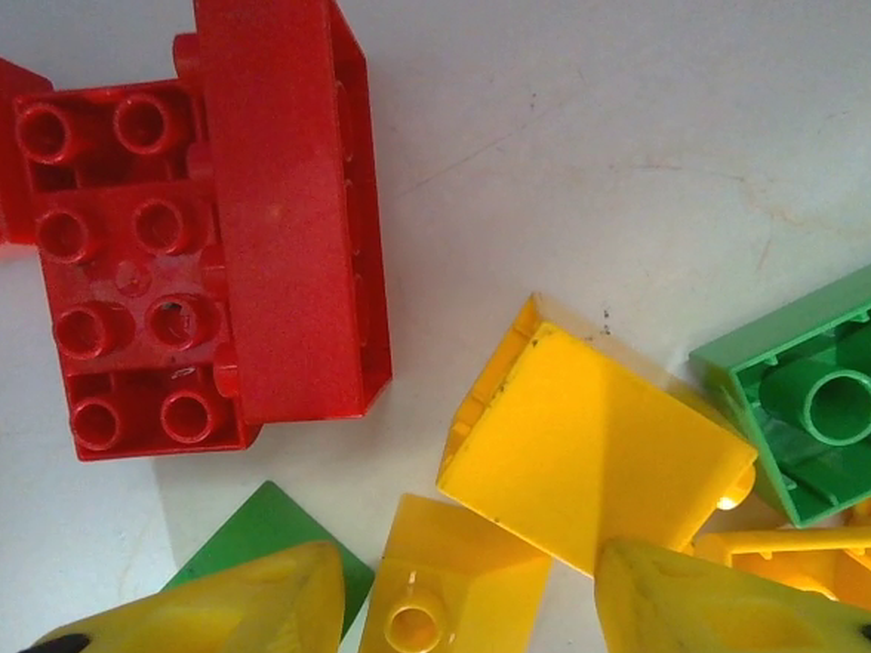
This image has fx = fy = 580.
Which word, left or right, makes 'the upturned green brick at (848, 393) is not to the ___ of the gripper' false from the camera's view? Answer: right
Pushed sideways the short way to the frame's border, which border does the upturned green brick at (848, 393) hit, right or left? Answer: right
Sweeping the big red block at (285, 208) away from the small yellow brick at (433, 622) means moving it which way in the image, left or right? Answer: left
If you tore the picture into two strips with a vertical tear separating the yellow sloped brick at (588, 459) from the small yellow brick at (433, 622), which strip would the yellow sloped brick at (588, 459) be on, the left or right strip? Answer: right
